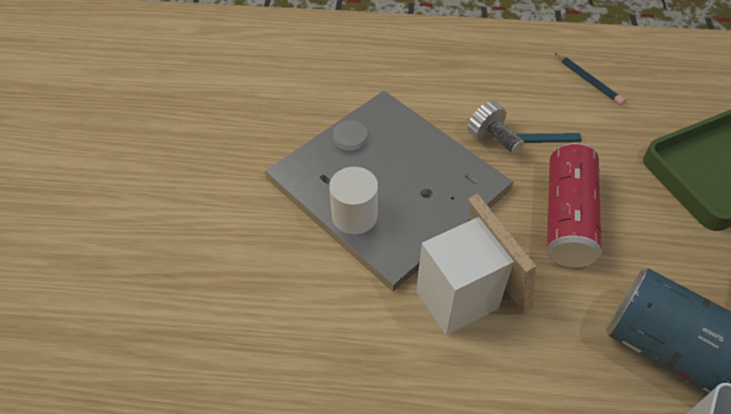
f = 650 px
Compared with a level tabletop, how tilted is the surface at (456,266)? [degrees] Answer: Around 0 deg.
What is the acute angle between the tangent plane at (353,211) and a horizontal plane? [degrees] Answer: Around 90 deg.
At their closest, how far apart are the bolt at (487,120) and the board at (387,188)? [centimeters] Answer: Around 1.9 cm.
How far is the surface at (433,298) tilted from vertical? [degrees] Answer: Around 0 deg.
